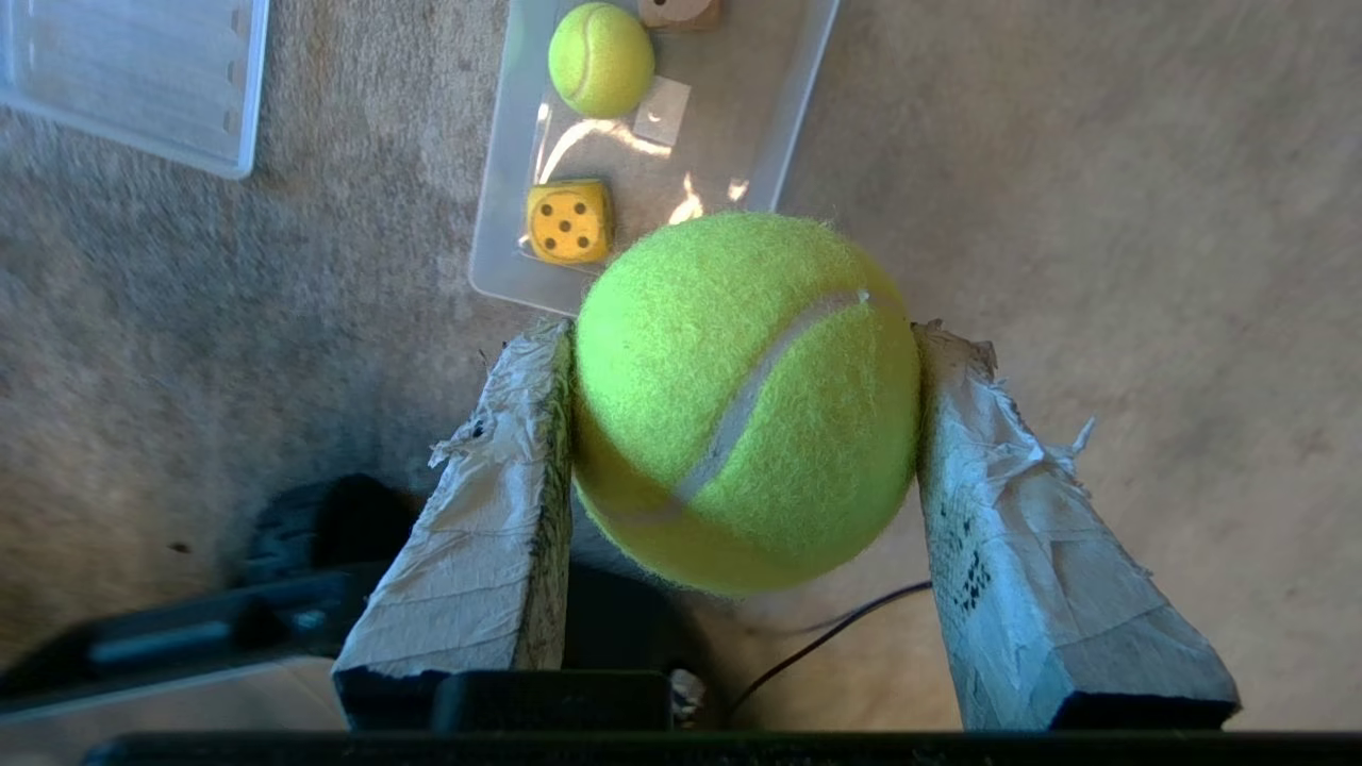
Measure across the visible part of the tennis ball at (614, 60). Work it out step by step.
Actual size ≈ 6.3 cm
Endpoints: (548, 60), (653, 60)
Apparent size = 653 - 548 = 105 px
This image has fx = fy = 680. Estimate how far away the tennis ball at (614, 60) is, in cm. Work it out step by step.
Distance from the camera = focal length · actual size / apparent size = 680 · 6.3 / 105 = 40.8 cm
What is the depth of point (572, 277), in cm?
51.0
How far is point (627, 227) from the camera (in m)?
0.49
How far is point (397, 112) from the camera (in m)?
0.47
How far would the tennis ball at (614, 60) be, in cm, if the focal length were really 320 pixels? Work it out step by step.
Distance from the camera = focal length · actual size / apparent size = 320 · 6.3 / 105 = 19.2 cm
